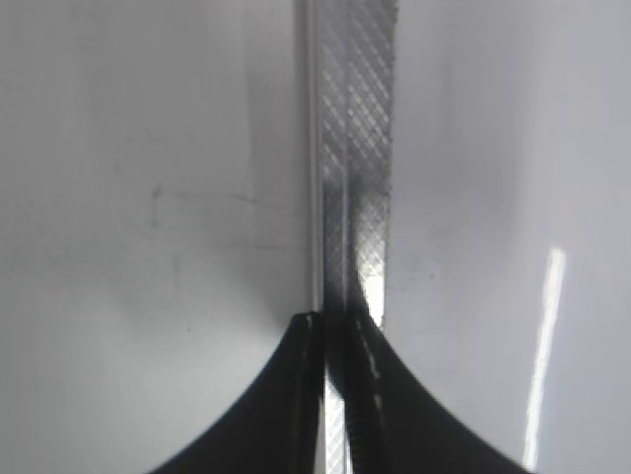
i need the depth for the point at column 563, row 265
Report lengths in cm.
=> 12.7 centimeters.
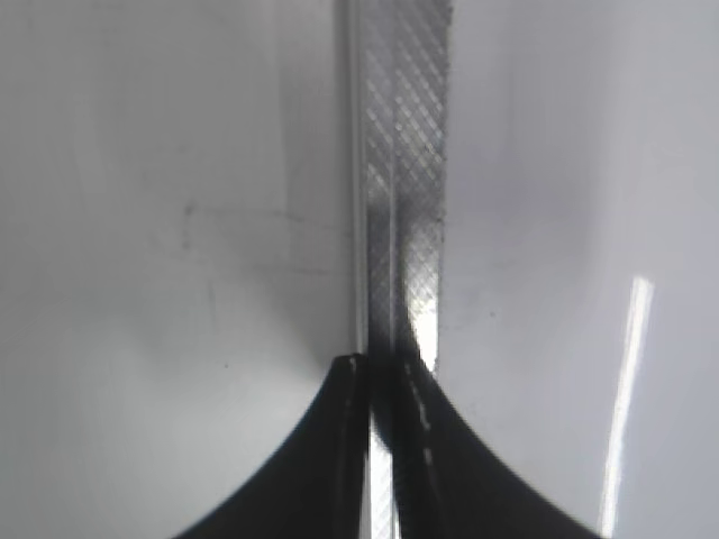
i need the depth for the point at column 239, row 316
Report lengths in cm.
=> 12.0 centimeters.
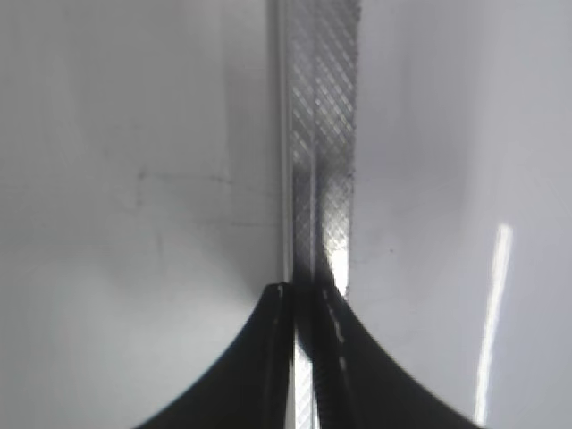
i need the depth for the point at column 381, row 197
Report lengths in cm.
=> 11.7 centimeters.
